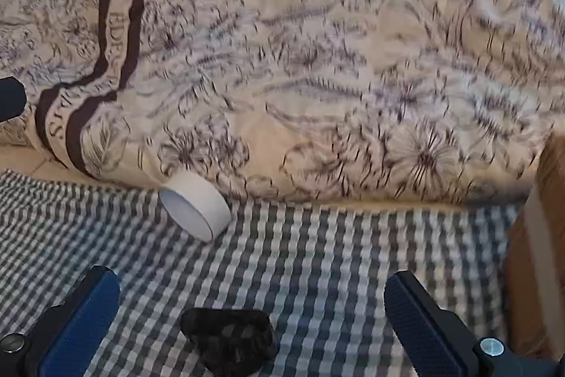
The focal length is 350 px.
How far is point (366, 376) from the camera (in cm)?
23.1
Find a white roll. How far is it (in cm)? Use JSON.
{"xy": [188, 198], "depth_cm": 33.8}
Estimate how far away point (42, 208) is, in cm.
45.6
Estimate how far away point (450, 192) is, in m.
0.33
